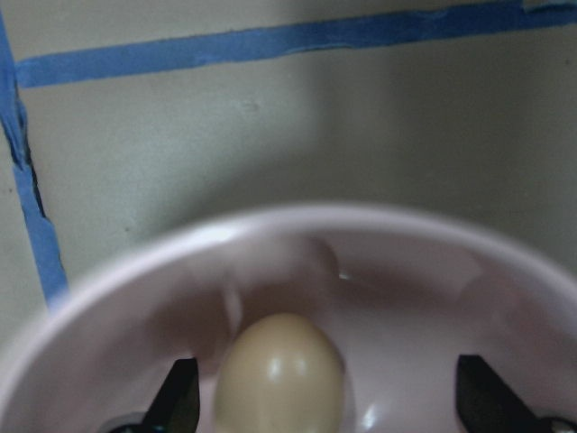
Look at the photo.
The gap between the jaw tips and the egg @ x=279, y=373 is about 34 mm.
